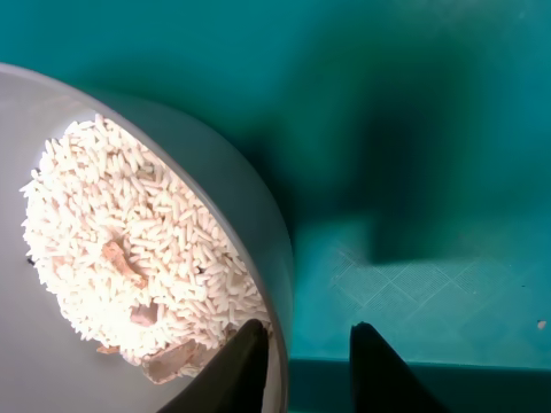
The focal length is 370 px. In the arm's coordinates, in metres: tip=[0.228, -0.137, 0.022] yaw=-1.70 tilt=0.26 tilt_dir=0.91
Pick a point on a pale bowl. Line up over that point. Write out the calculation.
Pale bowl: at (10, 230)
Spot straight below the gripper: (326, 284)
Offset right in the picture ≈ -0.109 m
Offset up in the picture ≈ 0.013 m
Picture right, in the arm's axes = (cos(yaw), sin(yaw)) = (cos(-1.70), sin(-1.70)) = (-0.129, -0.992)
Picture up, in the arm's axes = (-sin(yaw), cos(yaw)) = (0.992, -0.129)
Move = offset right × picture right + offset up × picture up = -0.109 × (-0.129, -0.992) + 0.013 × (0.992, -0.129) = (0.027, 0.106) m
New position = tip + move = (0.228, -0.137) + (0.027, 0.106) = (0.255, -0.031) m
Distance to move = √(0.027² + 0.106²) = 0.109 m
Already lined up (within 0.02 m)? 0.109 ≥ 0.02, so no
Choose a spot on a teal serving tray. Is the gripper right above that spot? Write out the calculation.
Teal serving tray: at (459, 137)
Spot straight below the gripper: (326, 284)
Offset right in the picture ≈ 0.035 m
Offset up in the picture ≈ 0.050 m
Picture right, in the arm's axes = (cos(yaw), sin(yaw)) = (cos(-1.70), sin(-1.70)) = (-0.129, -0.992)
Picture up, in the arm's axes = (-sin(yaw), cos(yaw)) = (0.992, -0.129)
Move = offset right × picture right + offset up × picture up = 0.035 × (-0.129, -0.992) + 0.050 × (0.992, -0.129) = (0.045, -0.041) m
New position = tip + move = (0.228, -0.137) + (0.045, -0.041) = (0.273, -0.178) m
Distance to move = √(0.045² + (-0.041)²) = 0.061 m
Lined up (within 0.02 m)? 0.061 ≥ 0.02, so no
